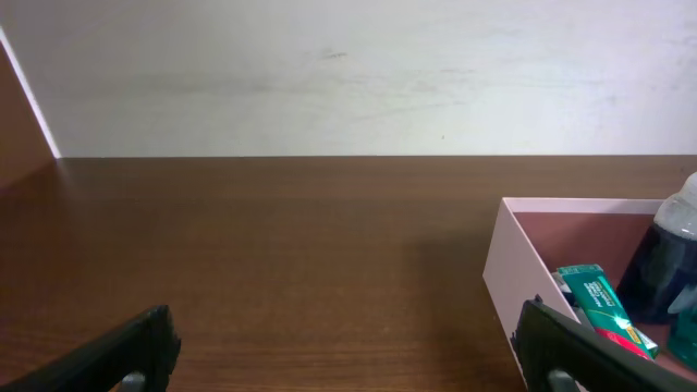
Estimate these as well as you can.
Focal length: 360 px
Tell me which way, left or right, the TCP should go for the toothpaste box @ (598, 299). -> right
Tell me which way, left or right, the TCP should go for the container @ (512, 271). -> right
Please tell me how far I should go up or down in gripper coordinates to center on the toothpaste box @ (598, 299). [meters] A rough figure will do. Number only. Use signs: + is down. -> 0.11
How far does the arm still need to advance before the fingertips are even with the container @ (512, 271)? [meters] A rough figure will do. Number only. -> 0.16
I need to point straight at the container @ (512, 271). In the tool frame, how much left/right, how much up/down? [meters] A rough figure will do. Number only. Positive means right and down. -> (0.13, 0.11)
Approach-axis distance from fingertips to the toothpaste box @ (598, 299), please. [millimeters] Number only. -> 129
